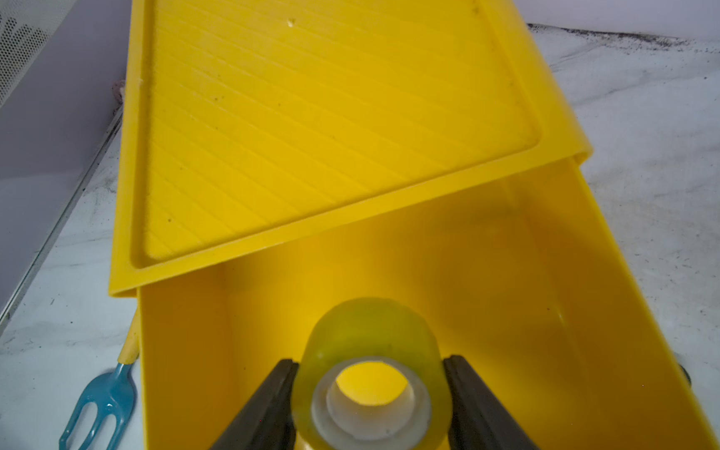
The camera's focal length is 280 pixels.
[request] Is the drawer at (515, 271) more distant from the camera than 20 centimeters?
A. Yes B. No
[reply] B
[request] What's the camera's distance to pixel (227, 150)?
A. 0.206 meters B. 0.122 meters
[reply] B
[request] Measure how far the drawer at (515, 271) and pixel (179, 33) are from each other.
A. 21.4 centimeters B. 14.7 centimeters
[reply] A
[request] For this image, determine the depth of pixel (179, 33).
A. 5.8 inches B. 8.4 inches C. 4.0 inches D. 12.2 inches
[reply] A
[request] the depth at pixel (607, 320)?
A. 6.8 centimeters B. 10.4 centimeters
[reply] B
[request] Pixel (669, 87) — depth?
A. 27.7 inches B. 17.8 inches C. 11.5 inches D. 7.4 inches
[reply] C
